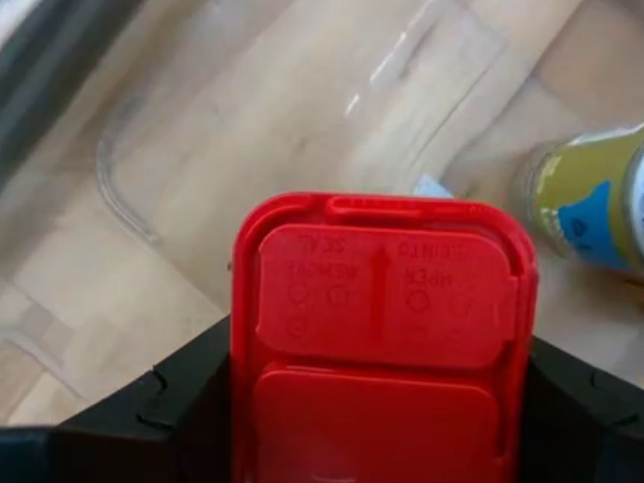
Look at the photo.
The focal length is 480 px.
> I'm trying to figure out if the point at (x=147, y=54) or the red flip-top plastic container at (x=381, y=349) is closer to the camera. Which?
red flip-top plastic container at (x=381, y=349)
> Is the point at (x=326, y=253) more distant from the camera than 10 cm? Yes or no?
no
